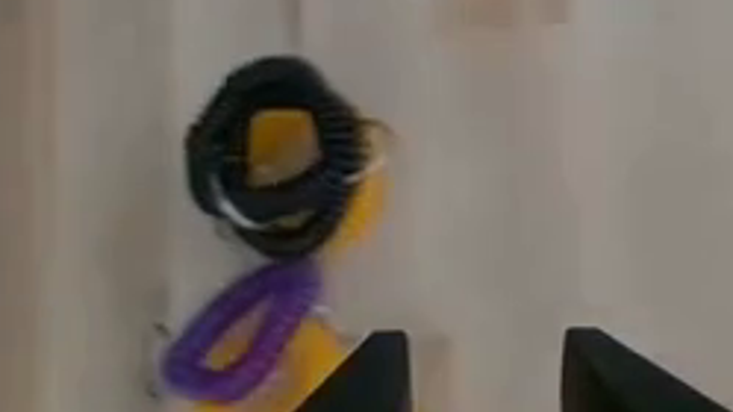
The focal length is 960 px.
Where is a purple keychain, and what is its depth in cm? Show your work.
Location: (278, 286)
Opposite edges: (184, 393), (311, 266)
Size in pixels = √((311 - 184)² + (393 - 266)²) = 180 px
True size ≈ 5.4 cm
Distance = focal length · true size / size in pixels = 960 · 5.4 / 180 = 28.8 cm
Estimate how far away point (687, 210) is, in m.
0.27
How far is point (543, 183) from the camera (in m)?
0.28
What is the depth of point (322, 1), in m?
0.31
